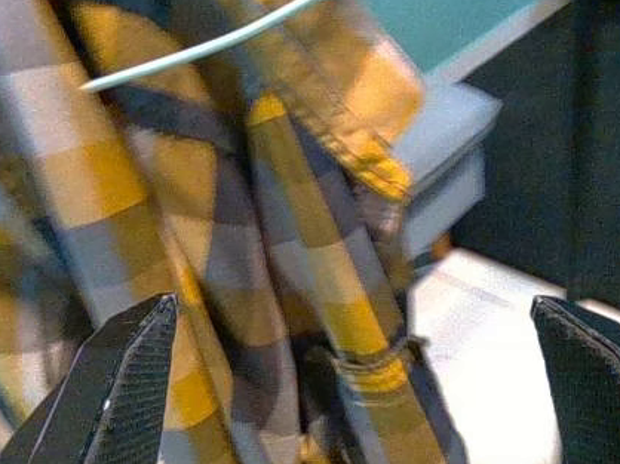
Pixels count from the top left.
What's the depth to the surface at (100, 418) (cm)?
7.5 centimetres.
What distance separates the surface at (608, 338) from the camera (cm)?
9.2 centimetres.
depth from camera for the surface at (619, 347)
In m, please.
0.089 metres.
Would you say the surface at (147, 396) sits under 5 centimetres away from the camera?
Nope.
